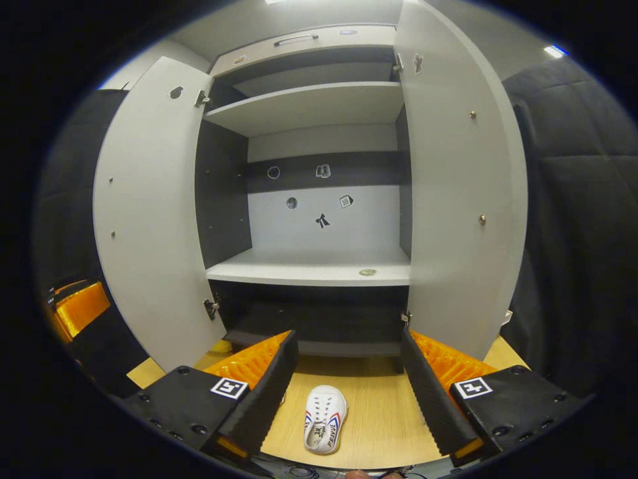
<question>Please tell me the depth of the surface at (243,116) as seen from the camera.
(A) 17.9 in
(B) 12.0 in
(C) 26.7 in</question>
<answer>A</answer>
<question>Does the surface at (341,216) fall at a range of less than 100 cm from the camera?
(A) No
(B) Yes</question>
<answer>B</answer>
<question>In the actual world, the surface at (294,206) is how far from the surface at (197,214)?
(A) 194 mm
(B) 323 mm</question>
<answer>B</answer>
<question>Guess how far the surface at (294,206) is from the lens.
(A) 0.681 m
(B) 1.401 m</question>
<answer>A</answer>
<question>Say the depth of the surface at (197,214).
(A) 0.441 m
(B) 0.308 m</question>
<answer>A</answer>
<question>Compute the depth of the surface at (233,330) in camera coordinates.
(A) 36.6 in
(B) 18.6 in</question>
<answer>B</answer>
